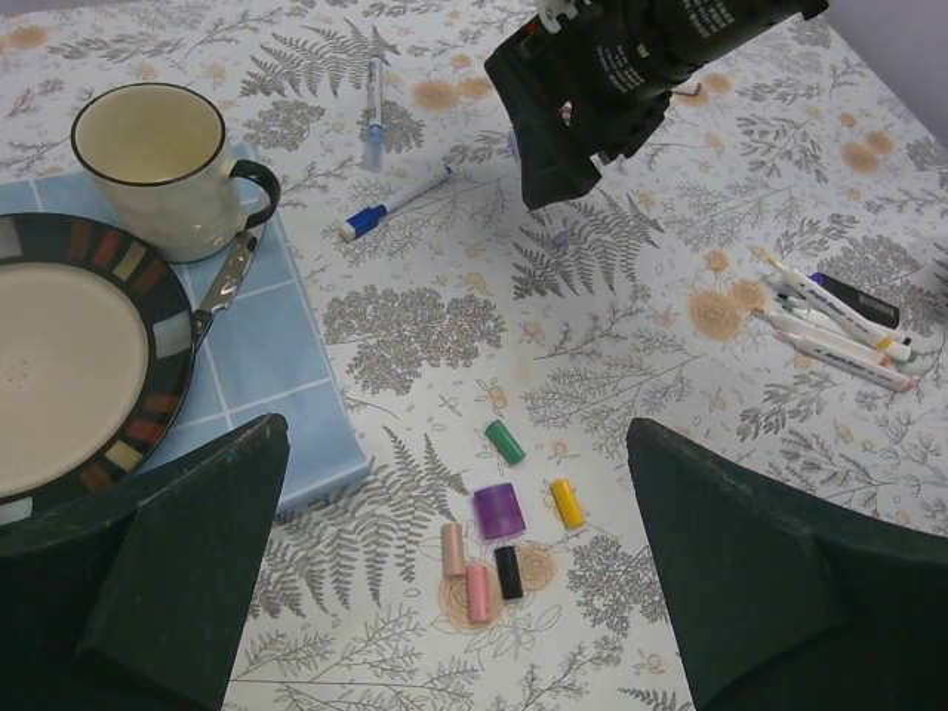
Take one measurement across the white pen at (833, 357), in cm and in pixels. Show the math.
True span: about 10.8 cm
Edges: (778, 337), (912, 387)
Span in pixels = sqrt((912 - 778)^2 + (387 - 337)^2) = 143 px
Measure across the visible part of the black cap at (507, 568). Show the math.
True span: about 3.0 cm
Edges: (504, 546), (513, 599)
Span in pixels = sqrt((513 - 504)^2 + (599 - 546)^2) = 54 px
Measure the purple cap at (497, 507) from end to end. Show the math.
True span: about 3.1 cm
Edges: (491, 488), (507, 537)
Span in pixels = sqrt((507 - 491)^2 + (537 - 488)^2) = 52 px
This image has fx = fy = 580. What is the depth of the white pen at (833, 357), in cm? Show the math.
Depth = focal length * true span / span in pixels = 580 * 10.8 / 143 = 43.8 cm
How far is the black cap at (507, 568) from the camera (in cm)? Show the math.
Depth = focal length * true span / span in pixels = 580 * 3.0 / 54 = 32.2 cm
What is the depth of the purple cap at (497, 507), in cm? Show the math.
Depth = focal length * true span / span in pixels = 580 * 3.1 / 52 = 34.6 cm
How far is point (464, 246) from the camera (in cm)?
46.0
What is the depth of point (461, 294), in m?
0.440
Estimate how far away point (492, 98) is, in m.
0.540
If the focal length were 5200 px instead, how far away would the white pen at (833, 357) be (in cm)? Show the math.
Depth = focal length * true span / span in pixels = 5200 * 10.8 / 143 = 392.7 cm
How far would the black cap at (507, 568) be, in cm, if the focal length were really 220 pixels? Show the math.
Depth = focal length * true span / span in pixels = 220 * 3.0 / 54 = 12.2 cm
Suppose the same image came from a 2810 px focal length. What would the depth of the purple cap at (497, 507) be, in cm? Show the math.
Depth = focal length * true span / span in pixels = 2810 * 3.1 / 52 = 167.5 cm
